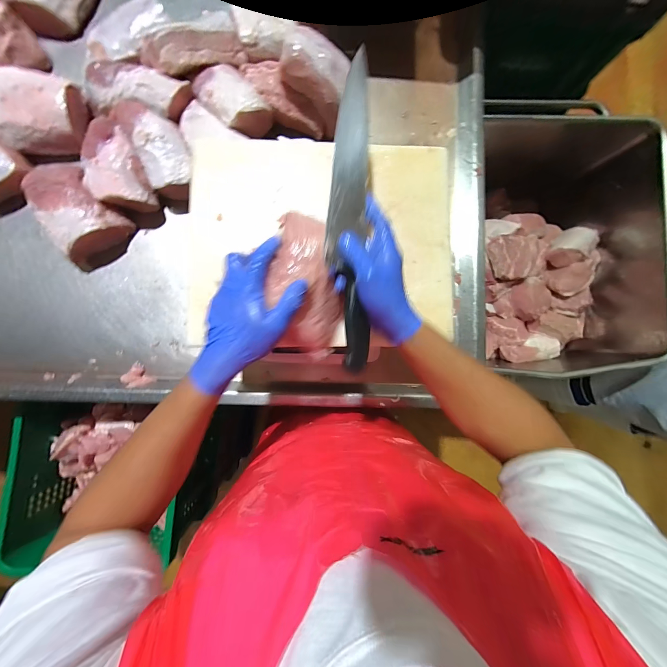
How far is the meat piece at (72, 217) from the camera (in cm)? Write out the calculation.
Edge pixels: (31, 170), (118, 259)
Physical size across the line of sight ≈ 23.4 cm
Apparent size = √((118 − 31)² + (259 − 170)²) = 124 px
Focal length ≈ 290 px
Distance from the camera = focal length × physical size ÷ apparent size = 290 × 23.4 ÷ 124 = 54.7 cm
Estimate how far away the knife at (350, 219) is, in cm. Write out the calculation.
Edge pixels: (358, 48), (356, 372)
Physical size across the line of sight ≈ 38.3 cm
Apparent size = √((358 − 356)² + (372 − 48)²) = 324 px
Distance from the camera = focal length × physical size ÷ apparent size = 290 × 38.3 ÷ 324 = 34.3 cm
